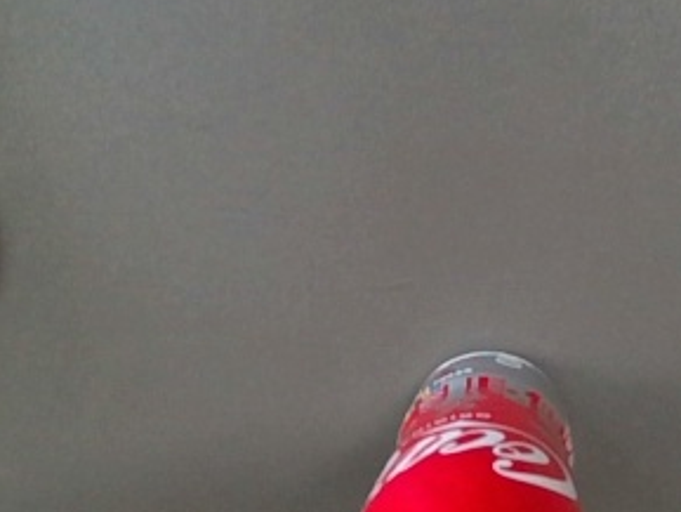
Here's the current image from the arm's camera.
In this image, is the point at [677, 303] over 5 inches away from the camera?
Yes
Could you estimate how far the point at [250, 192] is from the camera?
11.5 inches
The point at [24, 461]: more than 9 inches from the lens or not?
Yes
What's the depth of the point at [526, 444] in this frame?
7.5 inches
closer to camera: the point at [385, 508] or the point at [133, 376]?
The point at [385, 508]
